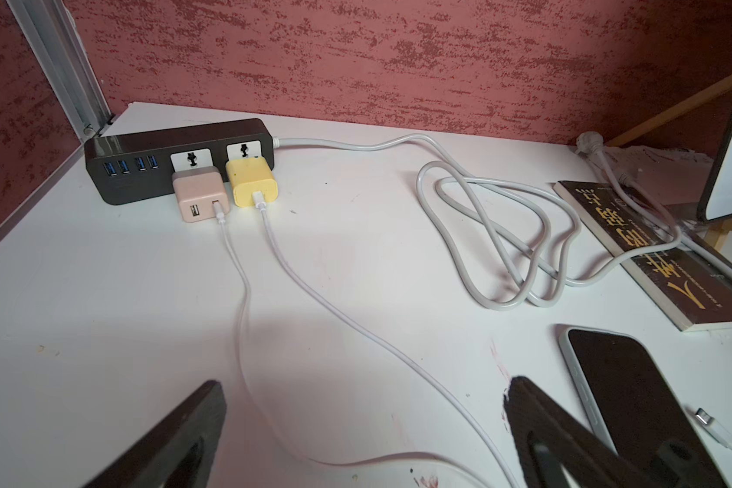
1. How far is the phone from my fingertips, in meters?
0.234 m
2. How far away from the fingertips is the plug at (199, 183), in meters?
0.249 m
